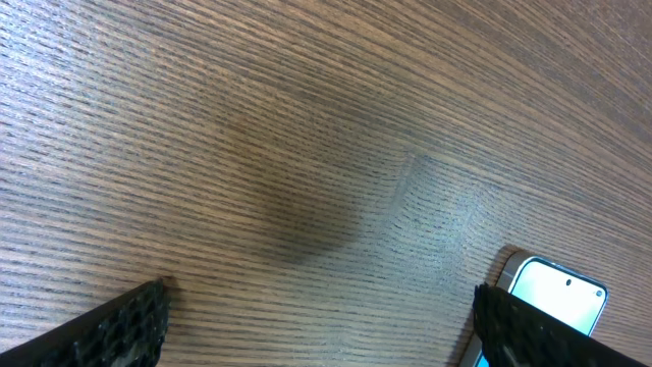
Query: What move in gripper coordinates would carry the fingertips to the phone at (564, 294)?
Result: Right by 11.6 cm, then down by 4.5 cm, then forward by 4.8 cm
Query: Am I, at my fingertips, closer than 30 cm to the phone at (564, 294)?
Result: Yes
